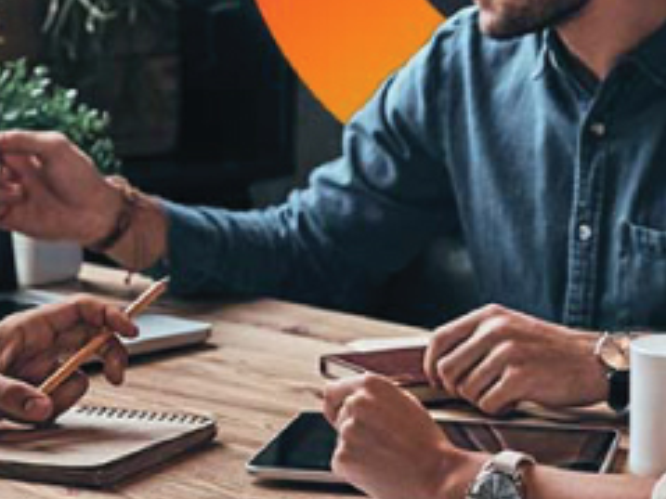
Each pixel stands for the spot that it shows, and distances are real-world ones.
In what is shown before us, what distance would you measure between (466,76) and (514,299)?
0.30 meters

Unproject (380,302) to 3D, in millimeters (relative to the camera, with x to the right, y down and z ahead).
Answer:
(72, 80, 3409)

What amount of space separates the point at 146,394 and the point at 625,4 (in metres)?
0.82

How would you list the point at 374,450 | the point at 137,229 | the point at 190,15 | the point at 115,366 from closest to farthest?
the point at 374,450
the point at 115,366
the point at 137,229
the point at 190,15

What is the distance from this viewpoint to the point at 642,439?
1950mm

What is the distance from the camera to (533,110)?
2.79 metres

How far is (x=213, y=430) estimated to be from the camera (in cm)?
212

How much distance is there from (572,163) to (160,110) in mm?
1178

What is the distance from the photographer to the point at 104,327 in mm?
2253

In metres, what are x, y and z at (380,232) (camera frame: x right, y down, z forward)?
(0.06, -0.02, 2.95)

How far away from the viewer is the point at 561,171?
275cm

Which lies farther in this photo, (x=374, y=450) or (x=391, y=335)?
(x=391, y=335)

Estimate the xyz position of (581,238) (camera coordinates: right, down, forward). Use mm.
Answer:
(301, -13, 2707)

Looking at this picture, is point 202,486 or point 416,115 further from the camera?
point 416,115

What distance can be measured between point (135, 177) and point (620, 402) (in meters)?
1.59

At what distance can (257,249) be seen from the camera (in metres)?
2.83

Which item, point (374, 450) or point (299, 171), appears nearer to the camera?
point (374, 450)

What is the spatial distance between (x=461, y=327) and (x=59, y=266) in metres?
0.73

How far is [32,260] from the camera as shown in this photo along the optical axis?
280 centimetres

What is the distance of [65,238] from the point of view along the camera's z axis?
2.73 metres

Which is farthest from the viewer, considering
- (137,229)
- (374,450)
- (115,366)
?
(137,229)

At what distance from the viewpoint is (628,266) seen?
8.72 ft

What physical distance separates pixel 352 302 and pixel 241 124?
0.95 meters
